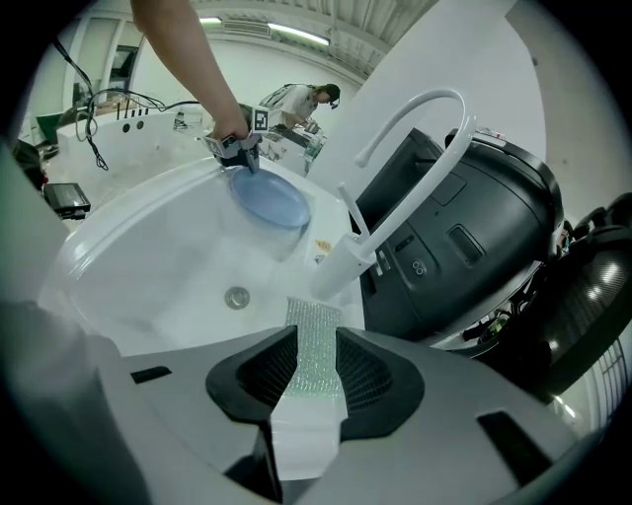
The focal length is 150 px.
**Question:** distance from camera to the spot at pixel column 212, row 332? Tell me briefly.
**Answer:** 25.1 cm.

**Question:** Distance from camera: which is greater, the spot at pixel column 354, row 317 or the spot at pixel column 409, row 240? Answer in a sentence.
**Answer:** The more distant is the spot at pixel column 409, row 240.

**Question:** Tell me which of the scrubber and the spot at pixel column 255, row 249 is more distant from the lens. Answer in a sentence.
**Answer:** I'd go with the spot at pixel column 255, row 249.

